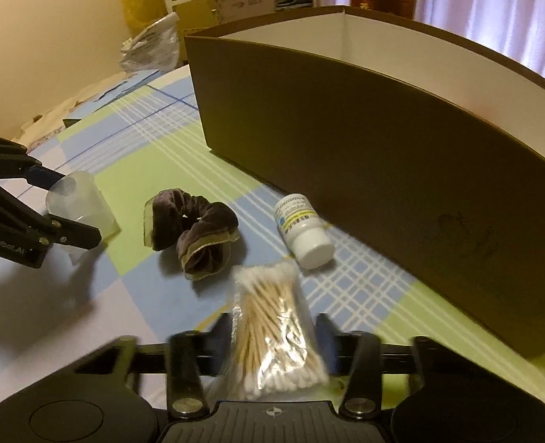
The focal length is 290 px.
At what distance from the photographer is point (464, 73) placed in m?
0.259

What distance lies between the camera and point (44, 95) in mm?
1155

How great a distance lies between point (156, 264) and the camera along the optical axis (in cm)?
20.0

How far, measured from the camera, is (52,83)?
45.26 inches

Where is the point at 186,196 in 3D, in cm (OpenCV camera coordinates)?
(-5.8, -1.7, 19.3)

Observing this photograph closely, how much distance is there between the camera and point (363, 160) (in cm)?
16.0

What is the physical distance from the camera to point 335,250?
8.04 inches

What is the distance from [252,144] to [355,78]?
0.115 metres

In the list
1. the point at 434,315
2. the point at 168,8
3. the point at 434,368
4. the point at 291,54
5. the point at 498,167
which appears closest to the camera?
the point at 434,368

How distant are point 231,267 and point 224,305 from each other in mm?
28

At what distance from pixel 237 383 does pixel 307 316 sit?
45mm

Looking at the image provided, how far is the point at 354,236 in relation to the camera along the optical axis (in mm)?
209

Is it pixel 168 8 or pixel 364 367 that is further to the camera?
pixel 168 8

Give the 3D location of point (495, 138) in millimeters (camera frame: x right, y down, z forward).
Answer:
(93, -37, 94)

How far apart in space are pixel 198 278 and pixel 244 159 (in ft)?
0.389

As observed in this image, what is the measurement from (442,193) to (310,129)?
8.7cm

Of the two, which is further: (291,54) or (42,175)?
(42,175)

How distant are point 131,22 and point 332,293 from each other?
170.2 cm

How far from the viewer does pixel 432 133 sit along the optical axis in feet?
0.384

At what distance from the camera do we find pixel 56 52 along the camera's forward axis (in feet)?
3.476

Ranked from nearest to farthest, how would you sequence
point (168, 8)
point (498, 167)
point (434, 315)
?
point (498, 167) → point (434, 315) → point (168, 8)

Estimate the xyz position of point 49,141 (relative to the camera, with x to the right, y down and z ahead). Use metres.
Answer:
(-0.350, -0.136, 0.354)

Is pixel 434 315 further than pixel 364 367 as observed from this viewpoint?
Yes
